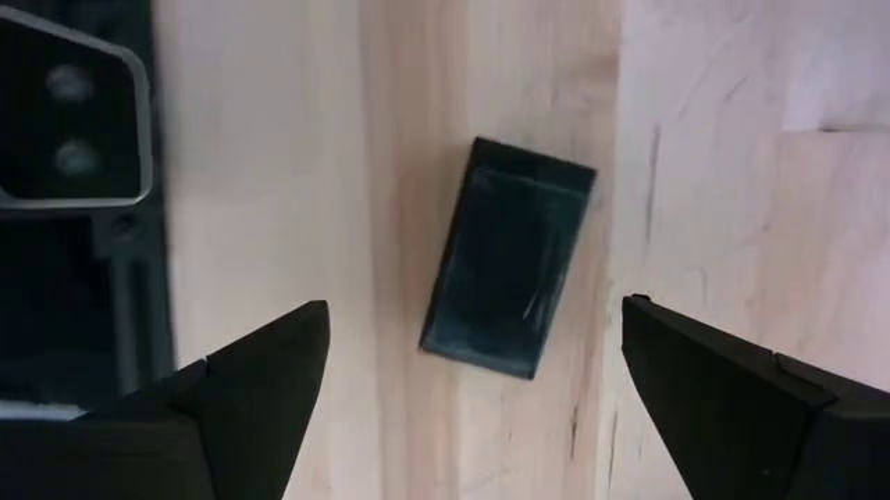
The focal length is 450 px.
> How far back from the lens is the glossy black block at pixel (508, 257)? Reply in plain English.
The distance between the lens and the glossy black block at pixel (508, 257) is 4.8 inches.
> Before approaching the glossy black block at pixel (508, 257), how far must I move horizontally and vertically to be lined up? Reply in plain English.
Lining the jaws up with the glossy black block at pixel (508, 257) requires a translation of 0.3 inches right and 0.4 inches up.
